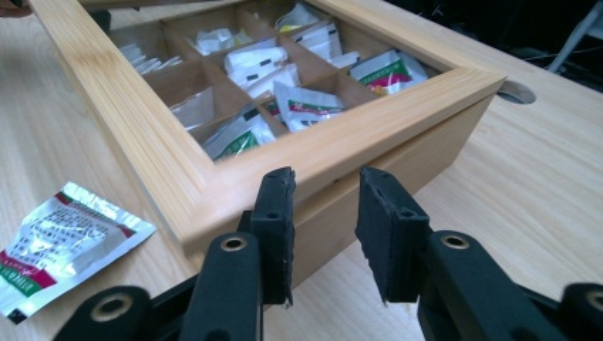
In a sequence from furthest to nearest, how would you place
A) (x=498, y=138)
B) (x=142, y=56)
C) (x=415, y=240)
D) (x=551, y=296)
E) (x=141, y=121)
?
(x=498, y=138), (x=142, y=56), (x=551, y=296), (x=141, y=121), (x=415, y=240)

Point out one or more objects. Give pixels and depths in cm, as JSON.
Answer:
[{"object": "silver packet", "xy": [61, 242], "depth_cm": 18.6}]

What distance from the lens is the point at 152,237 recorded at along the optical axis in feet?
0.68

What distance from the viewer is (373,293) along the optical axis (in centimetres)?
19.0

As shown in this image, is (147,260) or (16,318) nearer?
(16,318)

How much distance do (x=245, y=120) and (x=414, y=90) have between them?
0.10m

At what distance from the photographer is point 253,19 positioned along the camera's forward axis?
0.895 ft

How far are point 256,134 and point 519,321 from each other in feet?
0.50

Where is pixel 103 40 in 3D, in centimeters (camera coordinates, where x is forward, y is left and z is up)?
(19.0, 12.2, 8.0)

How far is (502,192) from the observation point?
0.825ft

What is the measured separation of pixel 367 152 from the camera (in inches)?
5.46

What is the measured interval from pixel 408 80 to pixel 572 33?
1813mm

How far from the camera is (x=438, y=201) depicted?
242mm

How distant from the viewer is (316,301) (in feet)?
0.61

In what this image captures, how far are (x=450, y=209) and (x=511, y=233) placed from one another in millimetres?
44

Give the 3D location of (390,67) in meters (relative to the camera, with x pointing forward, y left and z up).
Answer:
(0.239, -0.069, 0.080)

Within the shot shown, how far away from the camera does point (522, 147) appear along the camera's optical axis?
29.0 centimetres

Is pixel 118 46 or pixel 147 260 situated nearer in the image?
pixel 147 260
